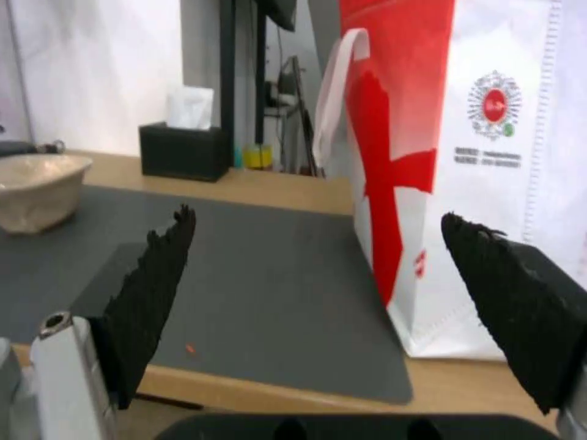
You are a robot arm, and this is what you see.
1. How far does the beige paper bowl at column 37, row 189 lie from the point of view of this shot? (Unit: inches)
16.8 inches.
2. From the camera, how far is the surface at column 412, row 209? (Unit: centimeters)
29.6 centimeters.
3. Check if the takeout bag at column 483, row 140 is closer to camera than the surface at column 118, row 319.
No.
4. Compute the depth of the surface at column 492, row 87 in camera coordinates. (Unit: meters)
0.263 meters.
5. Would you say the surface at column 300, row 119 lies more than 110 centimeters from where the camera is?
Yes.
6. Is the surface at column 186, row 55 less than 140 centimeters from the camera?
Yes.
